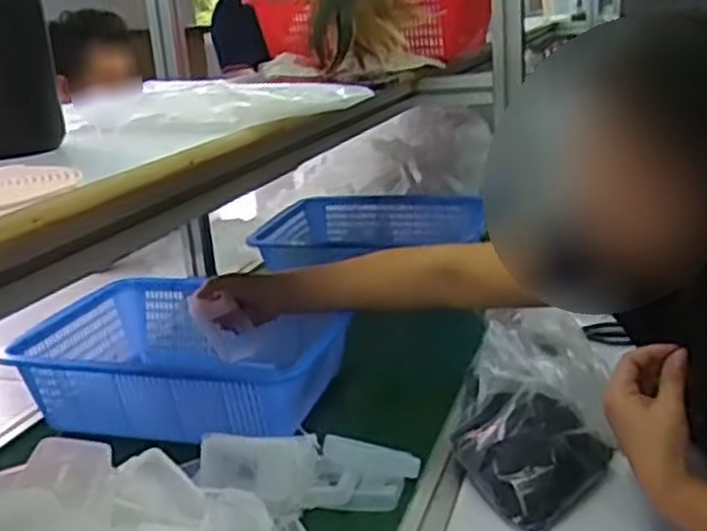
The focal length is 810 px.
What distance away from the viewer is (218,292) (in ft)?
3.481

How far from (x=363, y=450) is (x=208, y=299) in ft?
1.068

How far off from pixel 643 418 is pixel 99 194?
1.593ft

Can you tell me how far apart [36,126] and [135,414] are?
0.446 metres

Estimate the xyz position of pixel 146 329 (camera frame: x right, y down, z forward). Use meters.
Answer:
(-0.329, 0.102, 1.276)

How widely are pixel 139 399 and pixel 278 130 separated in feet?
1.293

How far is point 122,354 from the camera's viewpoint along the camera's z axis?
4.034 feet

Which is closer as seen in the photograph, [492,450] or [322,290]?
[492,450]

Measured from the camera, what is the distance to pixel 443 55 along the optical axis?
145.3 cm

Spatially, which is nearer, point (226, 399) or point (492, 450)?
point (492, 450)

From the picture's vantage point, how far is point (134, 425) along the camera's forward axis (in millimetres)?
972

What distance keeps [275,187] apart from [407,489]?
1.696 m

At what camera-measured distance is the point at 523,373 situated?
806mm

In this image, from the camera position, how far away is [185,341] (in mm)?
1294

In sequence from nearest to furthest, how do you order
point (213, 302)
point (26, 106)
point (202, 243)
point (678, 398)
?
point (26, 106) → point (678, 398) → point (213, 302) → point (202, 243)

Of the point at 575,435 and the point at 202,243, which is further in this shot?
the point at 202,243

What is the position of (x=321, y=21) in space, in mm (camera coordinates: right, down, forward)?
(-43, -318, 1067)

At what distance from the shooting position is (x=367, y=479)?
0.840 meters

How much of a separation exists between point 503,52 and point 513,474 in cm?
73.8

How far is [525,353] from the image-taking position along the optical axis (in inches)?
32.32

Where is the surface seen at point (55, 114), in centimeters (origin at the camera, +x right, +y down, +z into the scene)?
(-24.1, -12.2, 65.1)

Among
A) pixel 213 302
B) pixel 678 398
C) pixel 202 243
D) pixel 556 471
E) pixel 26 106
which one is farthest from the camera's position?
pixel 202 243

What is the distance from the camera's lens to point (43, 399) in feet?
3.397
